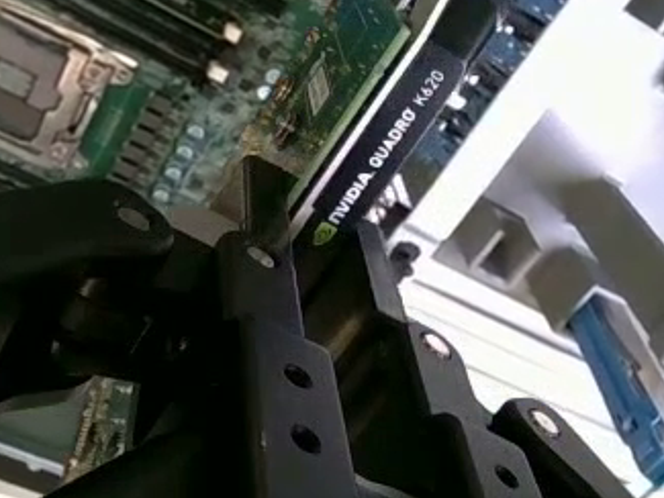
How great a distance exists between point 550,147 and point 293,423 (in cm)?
39.8

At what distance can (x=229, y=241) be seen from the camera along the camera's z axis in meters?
0.117

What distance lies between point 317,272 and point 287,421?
0.189 ft

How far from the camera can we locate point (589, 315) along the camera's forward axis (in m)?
0.459

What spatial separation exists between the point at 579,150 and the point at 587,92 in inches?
1.30

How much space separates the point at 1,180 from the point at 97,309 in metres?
0.347

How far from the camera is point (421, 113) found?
0.131 metres

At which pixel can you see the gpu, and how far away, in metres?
(419, 50), 0.127 metres

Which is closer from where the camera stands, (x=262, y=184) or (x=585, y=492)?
(x=585, y=492)

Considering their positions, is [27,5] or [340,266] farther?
[27,5]

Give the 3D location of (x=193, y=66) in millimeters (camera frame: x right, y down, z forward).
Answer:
(-68, -89, 388)

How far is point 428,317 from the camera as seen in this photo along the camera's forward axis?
513 millimetres

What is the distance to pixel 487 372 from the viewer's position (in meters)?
0.542

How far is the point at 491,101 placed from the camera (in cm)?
26.3

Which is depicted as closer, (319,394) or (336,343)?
(319,394)

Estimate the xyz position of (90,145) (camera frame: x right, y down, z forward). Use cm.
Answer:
(-12.4, -5.3, 40.7)

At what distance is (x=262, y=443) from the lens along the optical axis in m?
0.078

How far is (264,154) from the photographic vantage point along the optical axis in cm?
15.7
